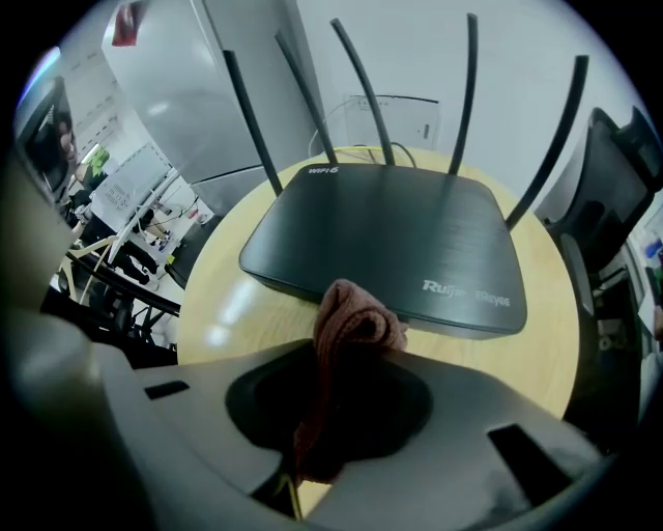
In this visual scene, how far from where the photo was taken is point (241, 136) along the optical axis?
0.34 meters

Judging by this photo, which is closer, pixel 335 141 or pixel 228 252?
pixel 228 252

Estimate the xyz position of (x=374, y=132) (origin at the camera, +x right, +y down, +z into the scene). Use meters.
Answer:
(0.147, -0.463, 0.450)

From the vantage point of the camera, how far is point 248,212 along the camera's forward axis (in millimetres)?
236

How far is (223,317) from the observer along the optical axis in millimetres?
145

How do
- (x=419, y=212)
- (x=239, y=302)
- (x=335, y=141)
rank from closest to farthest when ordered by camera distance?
(x=419, y=212) < (x=239, y=302) < (x=335, y=141)

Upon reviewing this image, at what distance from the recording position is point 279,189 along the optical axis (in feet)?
0.59

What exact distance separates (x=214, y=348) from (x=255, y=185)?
0.54m

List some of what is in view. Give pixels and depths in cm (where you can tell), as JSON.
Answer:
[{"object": "flat black antennaed router", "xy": [393, 232], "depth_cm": 11.5}, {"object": "round pale wooden table", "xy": [233, 301]}, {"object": "bunched reddish-brown knitted cloth", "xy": [352, 327]}]

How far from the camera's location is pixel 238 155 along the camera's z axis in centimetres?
39.0

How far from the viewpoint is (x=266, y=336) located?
0.425 feet

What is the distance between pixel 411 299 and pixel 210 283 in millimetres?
225

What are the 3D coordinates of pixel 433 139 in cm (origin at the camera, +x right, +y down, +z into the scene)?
(31.9, -39.0, 36.7)

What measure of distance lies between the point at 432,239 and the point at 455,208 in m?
0.05

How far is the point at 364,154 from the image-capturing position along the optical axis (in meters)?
0.27

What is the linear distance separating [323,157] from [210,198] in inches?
25.41

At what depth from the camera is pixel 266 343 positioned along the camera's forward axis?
0.434 ft

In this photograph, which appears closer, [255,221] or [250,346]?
[250,346]
